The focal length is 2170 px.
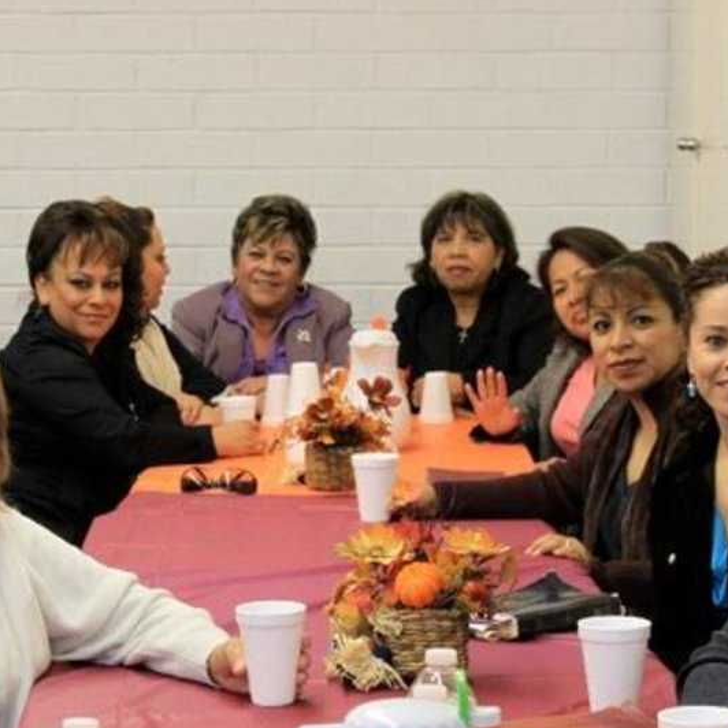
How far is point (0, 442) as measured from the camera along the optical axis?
323cm

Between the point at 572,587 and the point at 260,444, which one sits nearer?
the point at 572,587

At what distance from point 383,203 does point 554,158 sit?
0.66 meters

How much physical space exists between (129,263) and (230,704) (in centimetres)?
290

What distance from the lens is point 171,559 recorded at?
3.98m

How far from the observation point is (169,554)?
4.03 meters

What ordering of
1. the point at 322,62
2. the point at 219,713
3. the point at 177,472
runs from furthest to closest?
the point at 322,62 → the point at 177,472 → the point at 219,713

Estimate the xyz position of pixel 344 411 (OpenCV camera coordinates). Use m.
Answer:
(-0.04, 0.10, 4.78)

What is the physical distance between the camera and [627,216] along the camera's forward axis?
8.18 m

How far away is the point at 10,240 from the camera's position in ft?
26.6

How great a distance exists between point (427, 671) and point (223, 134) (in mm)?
5877

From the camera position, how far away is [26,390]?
5420 mm

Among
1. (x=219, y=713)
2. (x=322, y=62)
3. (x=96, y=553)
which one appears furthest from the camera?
(x=322, y=62)

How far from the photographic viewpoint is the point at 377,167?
8.12 m

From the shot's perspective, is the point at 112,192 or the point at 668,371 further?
the point at 112,192

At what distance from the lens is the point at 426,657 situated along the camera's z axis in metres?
2.47

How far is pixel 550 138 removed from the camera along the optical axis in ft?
26.7

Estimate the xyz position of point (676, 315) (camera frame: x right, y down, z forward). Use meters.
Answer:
(0.66, -0.10, 4.60)

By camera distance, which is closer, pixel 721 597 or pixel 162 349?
pixel 721 597

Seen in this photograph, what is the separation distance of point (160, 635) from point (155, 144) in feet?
17.1

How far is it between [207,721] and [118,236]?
2988 mm

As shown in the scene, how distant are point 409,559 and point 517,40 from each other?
5440mm

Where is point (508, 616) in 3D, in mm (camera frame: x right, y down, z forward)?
(214, 374, 3212)
